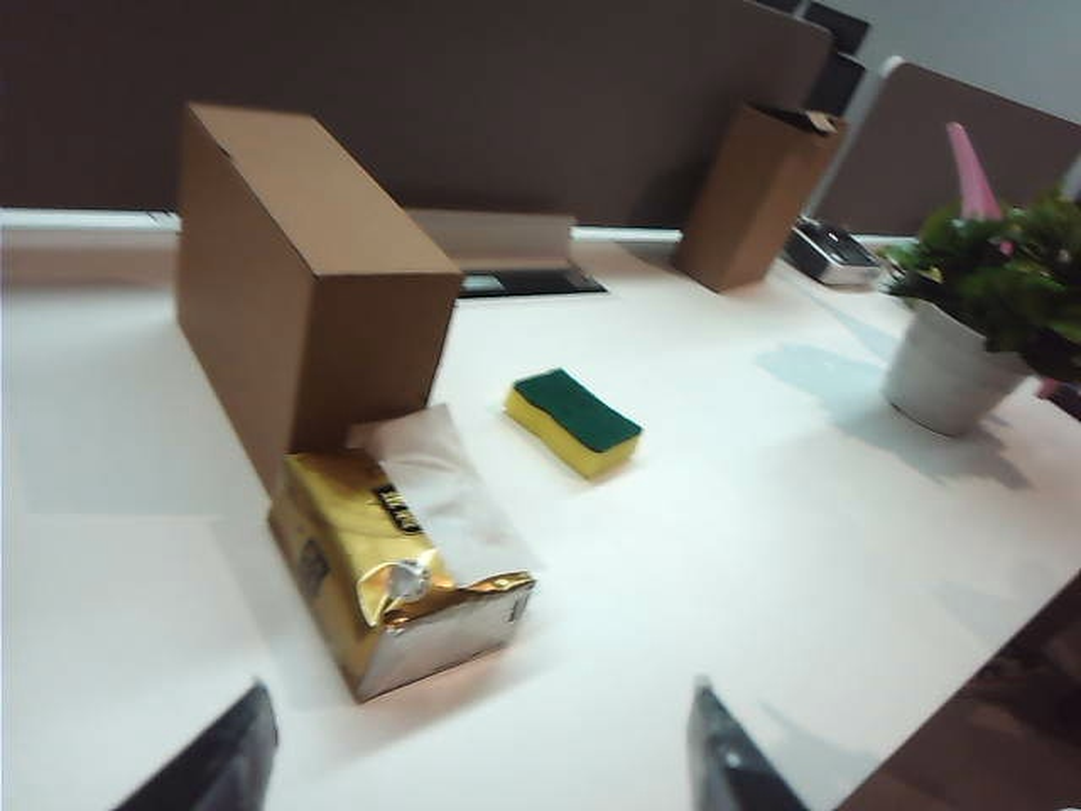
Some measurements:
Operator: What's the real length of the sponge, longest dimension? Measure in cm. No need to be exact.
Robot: Approximately 11 centimeters.
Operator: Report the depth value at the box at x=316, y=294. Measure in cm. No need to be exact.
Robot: Approximately 40 centimeters.
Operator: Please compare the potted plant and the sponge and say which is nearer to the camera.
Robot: The sponge.
